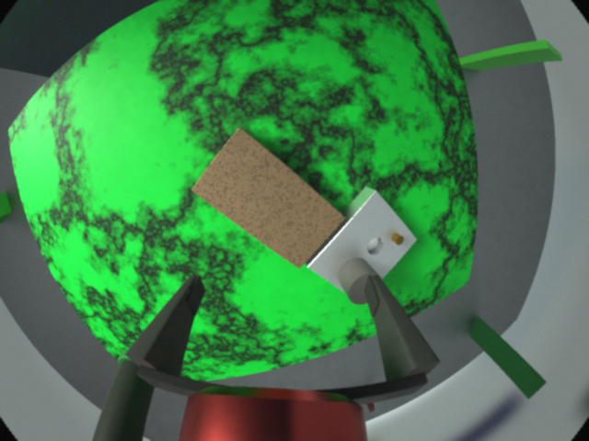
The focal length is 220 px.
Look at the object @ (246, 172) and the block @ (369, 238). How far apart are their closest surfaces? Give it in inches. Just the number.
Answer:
0.2
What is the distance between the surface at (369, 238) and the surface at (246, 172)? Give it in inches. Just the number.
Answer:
5.8
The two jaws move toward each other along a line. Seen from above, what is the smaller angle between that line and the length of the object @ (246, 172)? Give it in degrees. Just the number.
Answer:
42
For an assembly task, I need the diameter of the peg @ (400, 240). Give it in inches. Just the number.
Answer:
0.4
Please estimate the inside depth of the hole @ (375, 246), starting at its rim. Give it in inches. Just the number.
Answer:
0.5
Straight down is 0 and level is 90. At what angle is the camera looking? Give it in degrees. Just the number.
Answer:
20
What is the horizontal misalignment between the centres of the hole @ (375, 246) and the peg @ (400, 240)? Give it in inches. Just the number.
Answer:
1.1
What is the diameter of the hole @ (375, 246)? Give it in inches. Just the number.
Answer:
0.8
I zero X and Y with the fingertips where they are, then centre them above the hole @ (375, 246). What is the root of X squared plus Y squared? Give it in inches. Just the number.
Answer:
4.6
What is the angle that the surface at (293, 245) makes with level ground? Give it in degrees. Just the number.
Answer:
0
